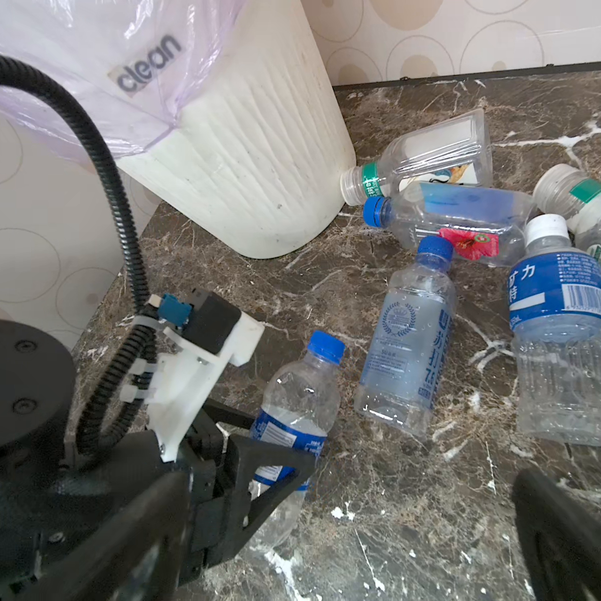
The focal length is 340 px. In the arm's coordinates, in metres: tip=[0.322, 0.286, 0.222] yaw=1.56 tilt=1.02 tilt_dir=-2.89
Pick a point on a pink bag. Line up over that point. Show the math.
Pink bag: pixel (149, 63)
Going straight down, the gripper lands at: (450, 488)
Offset right in the image ≈ -0.127 m
Offset up in the image ≈ 0.233 m
Image right, in the arm's axes = (cos(yaw), sin(yaw)) = (cos(1.56), sin(1.56)) = (0.011, 1.000)
Image up, in the arm's axes = (-sin(yaw), cos(yaw)) = (-1.000, 0.011)
Move = offset right · image right + offset up · image up = -0.127 · (0.011, 1.000) + 0.233 · (-1.000, 0.011) = (-0.234, -0.124) m
Goal = tip + move = (0.322, 0.286) + (-0.234, -0.124) = (0.088, 0.162) m
Distance to move = √((-0.234)² + (-0.124)²) = 0.265 m
Lined up before the move (within 0.02 m)? 0.265 ≥ 0.02, so no
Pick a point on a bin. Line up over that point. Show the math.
Bin: pixel (260, 156)
Going straight down, the gripper lands at: (450, 488)
Offset right in the image ≈ -0.115 m
Offset up in the image ≈ 0.255 m
Image right, in the arm's axes = (cos(yaw), sin(yaw)) = (cos(1.56), sin(1.56)) = (0.011, 1.000)
Image up, in the arm's axes = (-sin(yaw), cos(yaw)) = (-1.000, 0.011)
Move = offset right · image right + offset up · image up = -0.115 · (0.011, 1.000) + 0.255 · (-1.000, 0.011) = (-0.256, -0.112) m
Goal = tip + move = (0.322, 0.286) + (-0.256, -0.112) = (0.066, 0.174) m
Distance to move = √((-0.256)² + (-0.112)²) = 0.279 m
Lined up before the move (within 0.02 m)? 0.279 ≥ 0.02, so no
